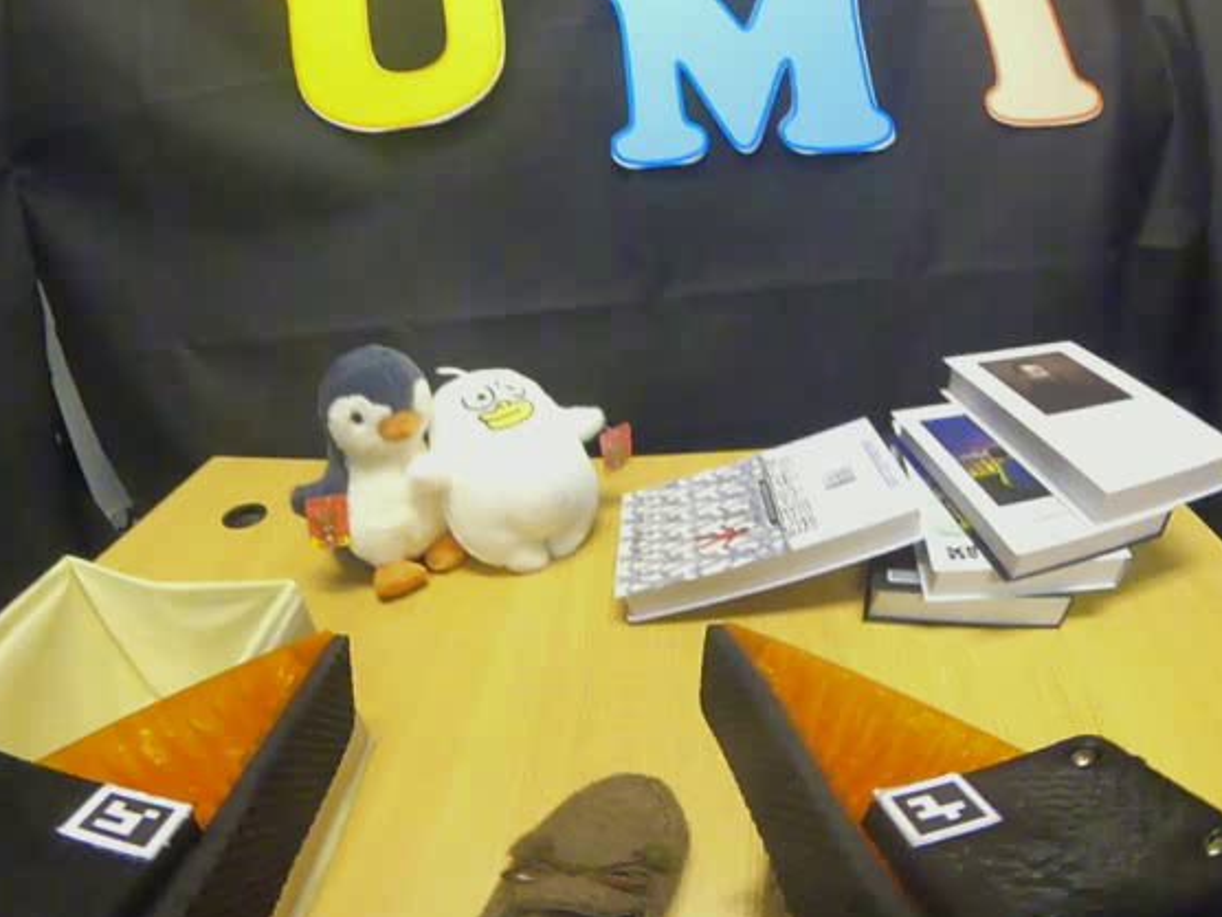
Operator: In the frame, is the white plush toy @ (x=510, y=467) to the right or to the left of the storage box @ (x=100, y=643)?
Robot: right
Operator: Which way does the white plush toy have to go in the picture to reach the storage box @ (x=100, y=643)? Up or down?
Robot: down
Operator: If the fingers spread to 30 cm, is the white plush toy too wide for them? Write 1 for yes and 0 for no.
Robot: 0
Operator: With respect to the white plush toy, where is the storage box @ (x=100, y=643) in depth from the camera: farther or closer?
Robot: closer
